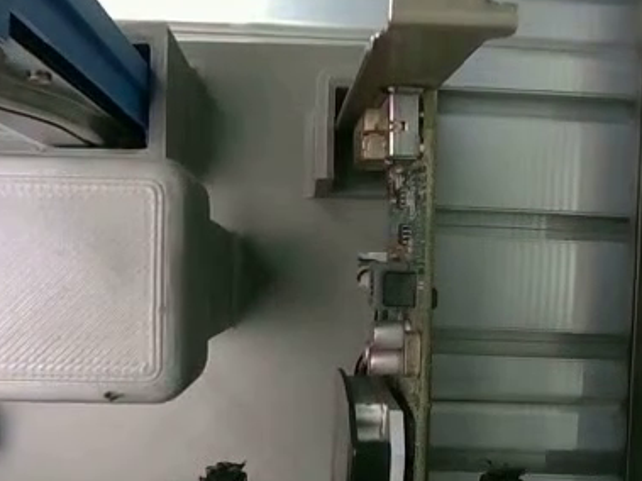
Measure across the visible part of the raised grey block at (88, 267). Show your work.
Physical span: about 2.8 cm
Endpoints: (88, 156), (88, 402)
Apparent span = 402 - 156 = 246 px
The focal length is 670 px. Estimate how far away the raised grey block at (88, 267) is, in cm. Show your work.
Depth = focal length * physical span / apparent span = 670 * 2.8 / 246 = 7.6 cm
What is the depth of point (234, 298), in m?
0.215
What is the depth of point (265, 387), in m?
0.219
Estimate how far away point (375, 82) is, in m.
0.130
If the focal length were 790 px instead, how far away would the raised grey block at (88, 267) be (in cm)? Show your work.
Depth = focal length * physical span / apparent span = 790 * 2.8 / 246 = 9.0 cm
